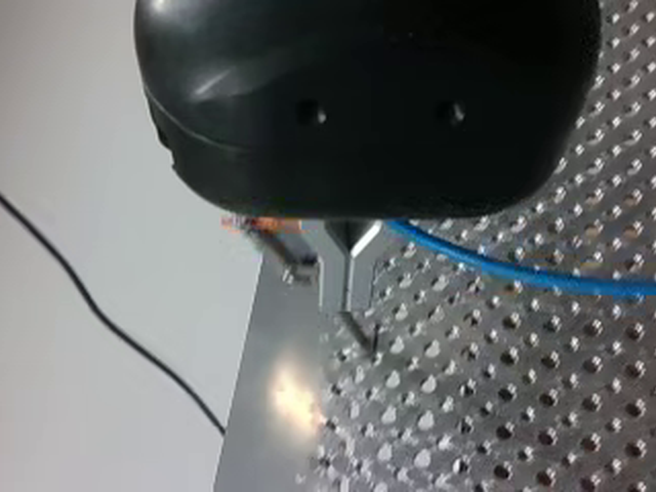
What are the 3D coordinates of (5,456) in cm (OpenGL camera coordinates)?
(-57.7, -37.6, -108.2)

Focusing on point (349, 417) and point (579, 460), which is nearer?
point (579, 460)

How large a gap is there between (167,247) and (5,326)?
35.0 cm

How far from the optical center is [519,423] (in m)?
0.322

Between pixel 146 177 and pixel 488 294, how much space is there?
3.469 feet

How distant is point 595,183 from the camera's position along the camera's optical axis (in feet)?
1.203

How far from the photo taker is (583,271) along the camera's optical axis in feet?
1.139

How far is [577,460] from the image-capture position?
0.310 m

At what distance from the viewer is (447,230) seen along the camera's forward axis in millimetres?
377

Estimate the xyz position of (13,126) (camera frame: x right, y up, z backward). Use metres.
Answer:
(-0.729, 0.278, -1.427)

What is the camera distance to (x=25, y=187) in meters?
1.338

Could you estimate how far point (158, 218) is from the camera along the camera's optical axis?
1.234m

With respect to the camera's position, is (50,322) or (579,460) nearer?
(579,460)

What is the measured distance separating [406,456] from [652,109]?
24.7 centimetres

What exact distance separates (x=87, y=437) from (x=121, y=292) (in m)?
0.271

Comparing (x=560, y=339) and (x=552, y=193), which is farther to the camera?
(x=552, y=193)

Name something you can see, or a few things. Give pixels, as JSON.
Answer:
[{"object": "cable", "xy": [523, 271]}]

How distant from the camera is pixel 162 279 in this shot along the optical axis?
1171mm
